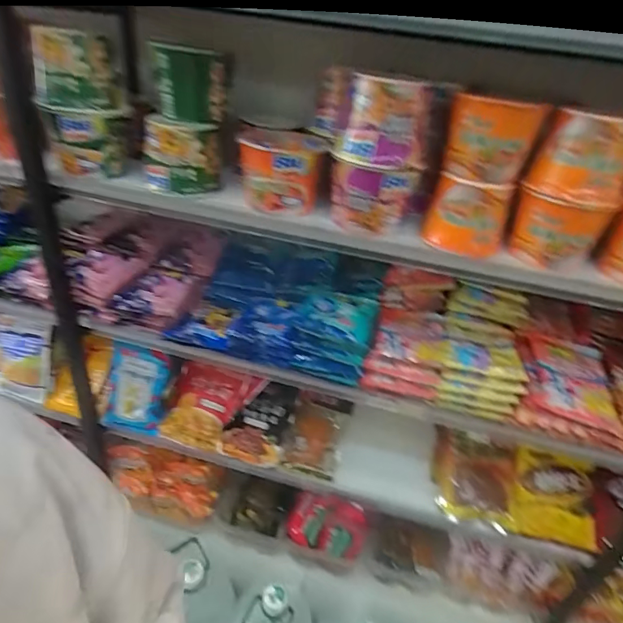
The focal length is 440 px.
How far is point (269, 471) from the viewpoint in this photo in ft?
3.344

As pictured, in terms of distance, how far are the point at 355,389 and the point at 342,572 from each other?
58.5 centimetres

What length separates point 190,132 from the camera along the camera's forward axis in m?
0.732

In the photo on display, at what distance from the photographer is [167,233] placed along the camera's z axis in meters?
1.065

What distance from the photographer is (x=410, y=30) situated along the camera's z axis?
2.238 ft

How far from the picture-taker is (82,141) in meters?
0.749

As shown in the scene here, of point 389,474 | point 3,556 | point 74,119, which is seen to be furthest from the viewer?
point 389,474

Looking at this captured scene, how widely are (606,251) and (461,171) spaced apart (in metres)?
0.244

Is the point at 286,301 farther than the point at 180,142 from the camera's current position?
Yes

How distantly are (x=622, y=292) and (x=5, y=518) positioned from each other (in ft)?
2.488

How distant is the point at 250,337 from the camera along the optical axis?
2.682 feet

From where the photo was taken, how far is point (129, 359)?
101.0 cm

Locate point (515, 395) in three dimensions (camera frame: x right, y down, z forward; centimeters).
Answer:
(33.5, 13.8, 72.5)

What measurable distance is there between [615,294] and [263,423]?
0.779 metres

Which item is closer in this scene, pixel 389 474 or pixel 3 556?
pixel 3 556

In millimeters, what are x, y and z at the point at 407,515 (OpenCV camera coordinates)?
(215, 457, 987)

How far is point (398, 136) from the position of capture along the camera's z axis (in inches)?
23.74

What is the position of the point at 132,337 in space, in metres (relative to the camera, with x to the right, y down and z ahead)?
(-0.377, 0.054, 0.924)

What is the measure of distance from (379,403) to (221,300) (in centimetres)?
41.4

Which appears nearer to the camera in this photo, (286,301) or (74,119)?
(74,119)

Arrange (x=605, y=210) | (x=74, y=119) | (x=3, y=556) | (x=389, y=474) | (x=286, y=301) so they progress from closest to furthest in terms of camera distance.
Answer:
(x=3, y=556) → (x=605, y=210) → (x=74, y=119) → (x=286, y=301) → (x=389, y=474)

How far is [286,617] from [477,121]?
1.124 meters

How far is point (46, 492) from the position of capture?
7.13 inches
